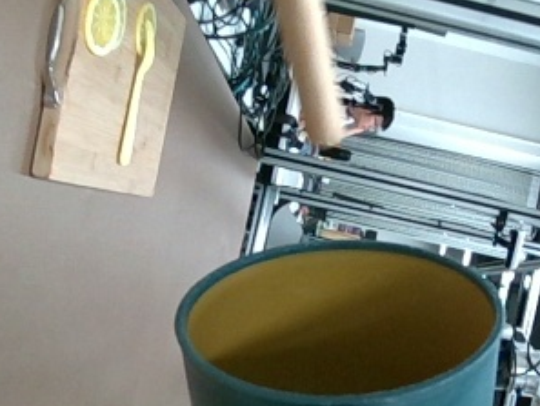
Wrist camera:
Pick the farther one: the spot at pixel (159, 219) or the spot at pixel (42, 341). The spot at pixel (159, 219) is the more distant one.
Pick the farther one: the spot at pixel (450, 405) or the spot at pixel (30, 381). The spot at pixel (30, 381) is the more distant one.
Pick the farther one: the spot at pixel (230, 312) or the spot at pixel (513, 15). The spot at pixel (513, 15) is the more distant one.
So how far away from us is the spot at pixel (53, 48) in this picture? About 25.5 inches from the camera.
